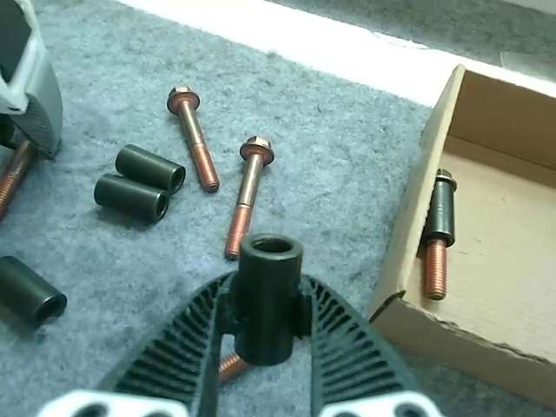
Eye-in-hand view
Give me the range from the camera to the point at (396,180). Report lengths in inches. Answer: 9.5
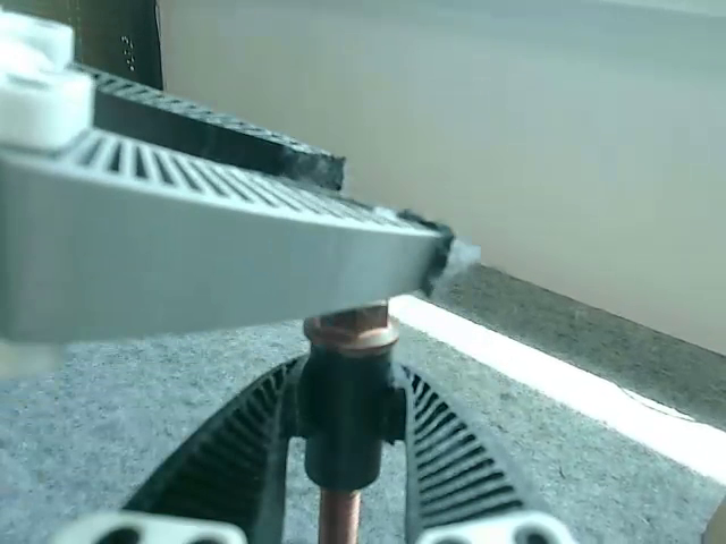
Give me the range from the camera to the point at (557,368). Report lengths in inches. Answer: 15.0
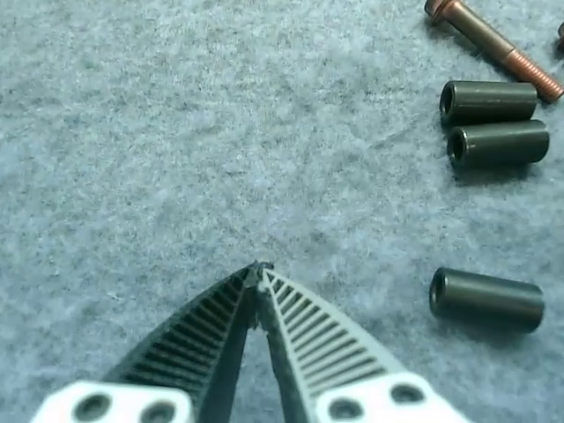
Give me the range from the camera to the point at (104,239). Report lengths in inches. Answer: 6.7
